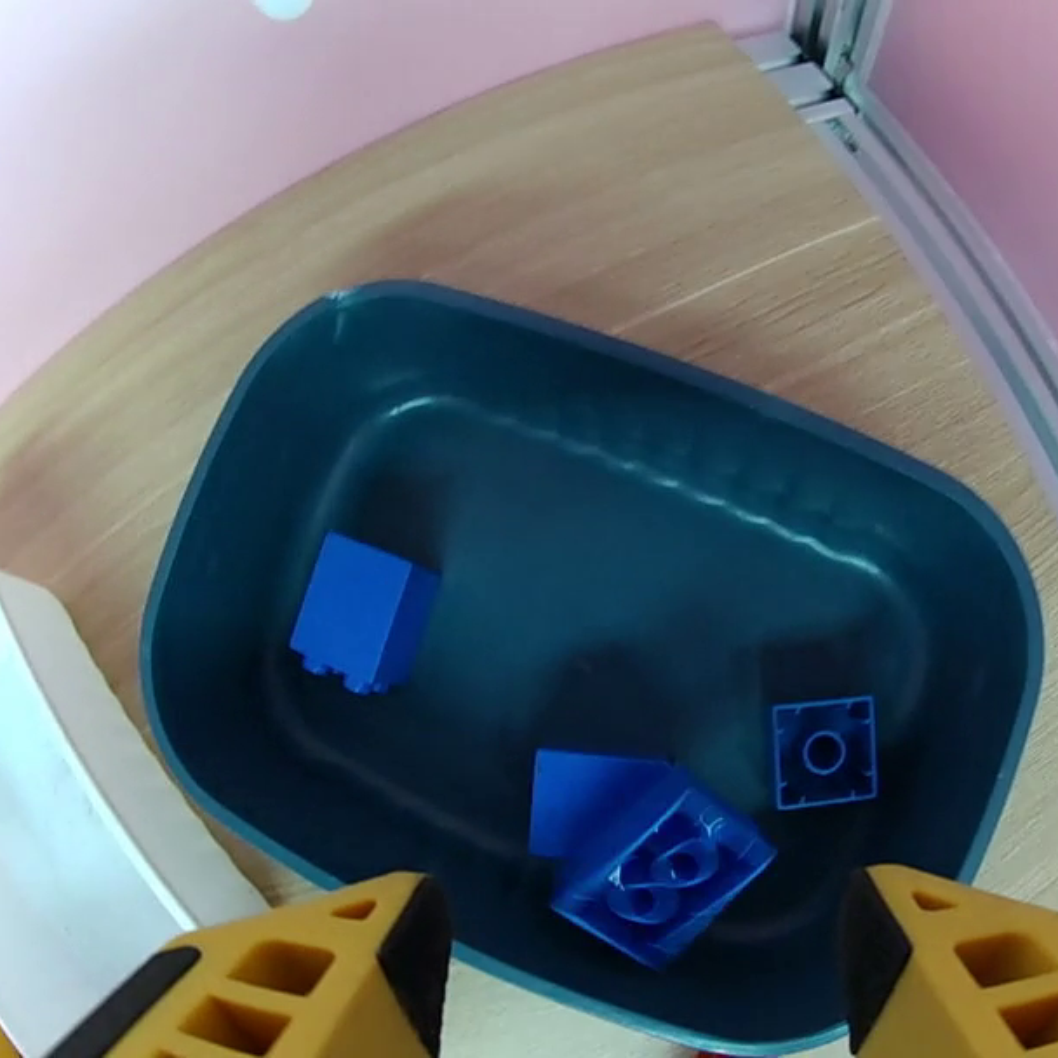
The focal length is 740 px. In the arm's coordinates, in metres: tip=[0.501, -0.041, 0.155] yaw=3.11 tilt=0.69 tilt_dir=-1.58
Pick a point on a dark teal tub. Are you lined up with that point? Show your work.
Dark teal tub: at (644, 540)
Spot straight below the gripper: (649, 816)
Offset right in the picture ≈ -0.001 m
Offset up in the picture ≈ 0.082 m
Picture right, in the arm's axes = (cos(yaw), sin(yaw)) = (cos(3.11), sin(3.11)) = (-1.000, 0.032)
Picture up, in the arm's axes = (-sin(yaw), cos(yaw)) = (-0.032, -1.000)
Move = offset right * picture right + offset up * picture up = -0.001 * (-1.000, 0.032) + 0.082 * (-0.032, -1.000) = (-0.002, -0.082) m
New position = tip + move = (0.501, -0.041) + (-0.002, -0.082) = (0.499, -0.123) m
Length of the move = sqrt((-0.002)^2 + (-0.082)^2) = 0.082 m
Lined up (within 0.02 m)? 0.082 >= 0.02, so no
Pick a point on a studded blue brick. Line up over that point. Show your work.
Studded blue brick: at (667, 865)
Spot straight below the gripper: (649, 816)
Offset right in the picture ≈ 0.004 m
Offset up in the picture ≈ -0.014 m
Picture right, in the arm's axes = (cos(yaw), sin(yaw)) = (cos(3.11), sin(3.11)) = (-1.000, 0.032)
Picture up, in the arm's axes = (-sin(yaw), cos(yaw)) = (-0.032, -1.000)
Move = offset right * picture right + offset up * picture up = 0.004 * (-1.000, 0.032) + (-0.014) * (-0.032, -1.000) = (-0.004, 0.014) m
New position = tip + move = (0.501, -0.041) + (-0.004, 0.014) = (0.497, -0.027) m
Length of the move = sqrt((-0.004)^2 + 0.014^2) = 0.015 m
Lined up before moving (within 0.02 m)? 0.015 < 0.02, so yes
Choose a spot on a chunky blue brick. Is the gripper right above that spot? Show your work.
Chunky blue brick: at (366, 615)
Spot straight below the gripper: (649, 816)
Offset right in the picture ≈ -0.084 m
Offset up in the picture ≈ 0.054 m
Picture right, in the arm's axes = (cos(yaw), sin(yaw)) = (cos(3.11), sin(3.11)) = (-1.000, 0.032)
Picture up, in the arm's axes = (-sin(yaw), cos(yaw)) = (-0.032, -1.000)
Move = offset right * picture right + offset up * picture up = -0.084 * (-1.000, 0.032) + 0.054 * (-0.032, -1.000) = (0.082, -0.057) m
New position = tip + move = (0.501, -0.041) + (0.082, -0.057) = (0.583, -0.098) m
Length of the move = sqrt(0.082^2 + (-0.057)^2) = 0.100 m
Lined up (within 0.02 m)? 0.100 >= 0.02, so no
